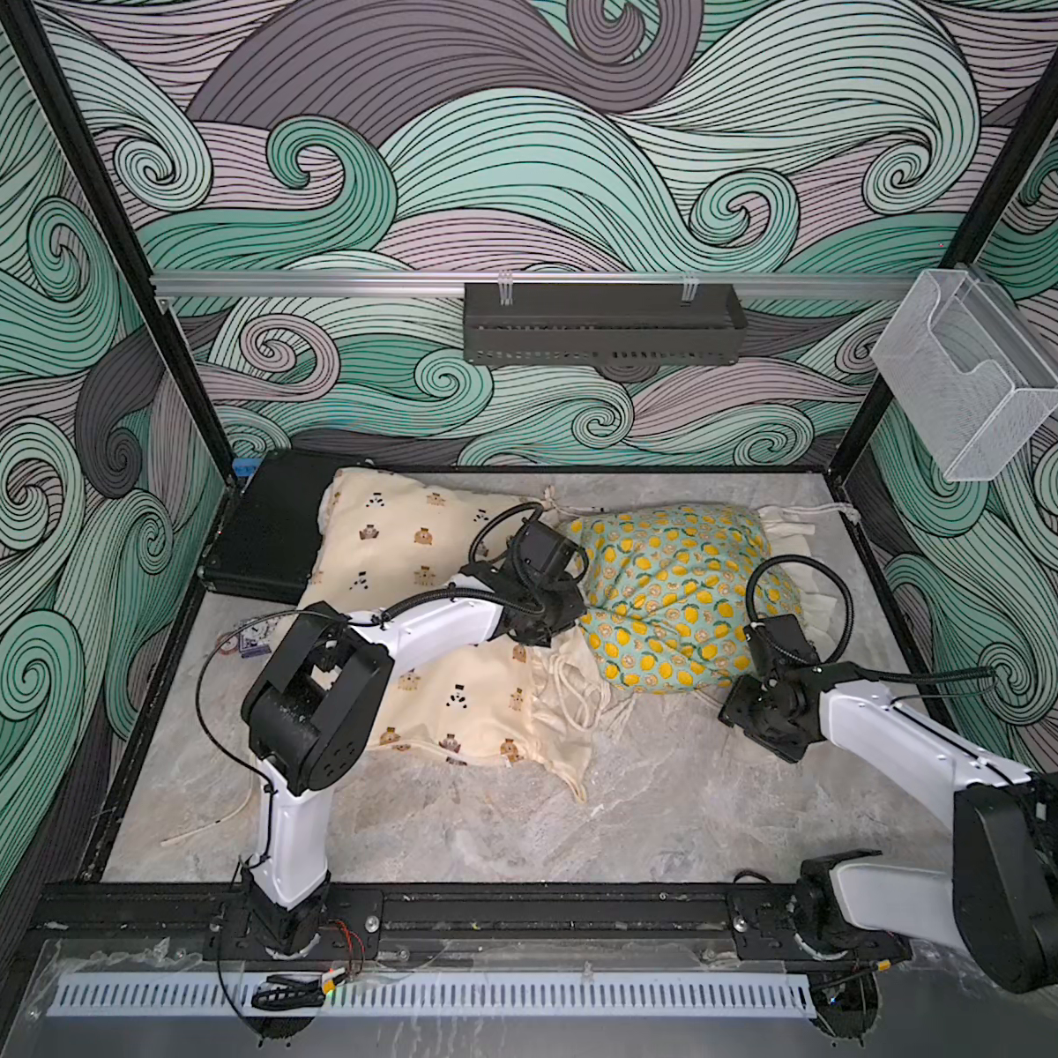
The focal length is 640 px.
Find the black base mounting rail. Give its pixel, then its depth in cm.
(428, 923), 76.2 cm
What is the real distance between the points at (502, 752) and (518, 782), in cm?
4.7
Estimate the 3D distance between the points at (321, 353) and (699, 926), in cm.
100.0
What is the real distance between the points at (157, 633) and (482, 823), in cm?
61.1
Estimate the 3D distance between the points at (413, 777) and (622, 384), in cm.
73.9
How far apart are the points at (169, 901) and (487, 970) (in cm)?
39.5
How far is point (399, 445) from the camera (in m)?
1.235
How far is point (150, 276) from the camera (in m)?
0.959
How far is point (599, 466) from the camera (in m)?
1.281
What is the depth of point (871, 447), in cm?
118.5
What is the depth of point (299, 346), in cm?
108.3
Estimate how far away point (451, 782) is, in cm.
86.1
